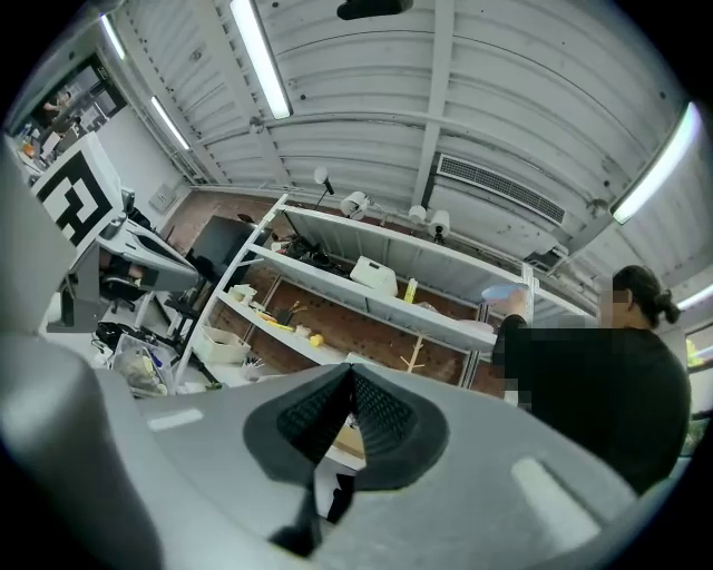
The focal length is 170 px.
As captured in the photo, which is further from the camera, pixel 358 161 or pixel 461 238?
pixel 358 161

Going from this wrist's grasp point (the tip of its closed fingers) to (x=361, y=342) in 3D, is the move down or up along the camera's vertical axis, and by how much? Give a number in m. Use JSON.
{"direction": "down", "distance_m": 0.474}

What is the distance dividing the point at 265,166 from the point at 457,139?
262.9 centimetres

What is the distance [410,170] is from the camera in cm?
150.3

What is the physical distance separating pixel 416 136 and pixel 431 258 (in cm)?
114.3

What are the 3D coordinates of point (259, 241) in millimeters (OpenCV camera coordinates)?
(-794, -346, 1302)

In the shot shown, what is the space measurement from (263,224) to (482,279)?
5.515 feet

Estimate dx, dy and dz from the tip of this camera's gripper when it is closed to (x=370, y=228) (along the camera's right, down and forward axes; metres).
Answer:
(0.123, -0.396, 0.948)

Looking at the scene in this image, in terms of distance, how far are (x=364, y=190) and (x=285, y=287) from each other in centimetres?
153.6

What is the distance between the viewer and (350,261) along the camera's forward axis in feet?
5.46

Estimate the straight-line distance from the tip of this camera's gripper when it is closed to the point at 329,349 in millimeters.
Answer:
1426

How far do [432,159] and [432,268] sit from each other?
3.354ft

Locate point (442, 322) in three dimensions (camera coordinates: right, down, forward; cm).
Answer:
(45.8, 20.7, 78.0)

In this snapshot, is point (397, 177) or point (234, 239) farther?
point (397, 177)

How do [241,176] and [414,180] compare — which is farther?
[241,176]

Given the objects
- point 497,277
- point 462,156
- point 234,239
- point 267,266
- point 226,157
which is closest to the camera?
point 497,277

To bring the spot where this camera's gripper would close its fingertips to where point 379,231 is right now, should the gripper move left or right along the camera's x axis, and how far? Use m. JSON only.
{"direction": "right", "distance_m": 0.178}

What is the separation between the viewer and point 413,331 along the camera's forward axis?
1319mm

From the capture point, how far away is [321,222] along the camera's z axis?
4.127 feet

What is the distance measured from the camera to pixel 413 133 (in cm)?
114.7

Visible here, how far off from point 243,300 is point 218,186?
327.2 centimetres

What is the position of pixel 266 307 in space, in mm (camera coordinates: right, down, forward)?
(-883, 270, 1613)

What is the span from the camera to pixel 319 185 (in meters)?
2.22

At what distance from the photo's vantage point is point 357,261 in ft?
5.30

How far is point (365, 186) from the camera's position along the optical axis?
194.1cm

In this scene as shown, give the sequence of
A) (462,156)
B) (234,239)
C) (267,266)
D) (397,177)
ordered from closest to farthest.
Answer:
1. (462,156)
2. (234,239)
3. (397,177)
4. (267,266)

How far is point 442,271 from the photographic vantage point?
114.0cm
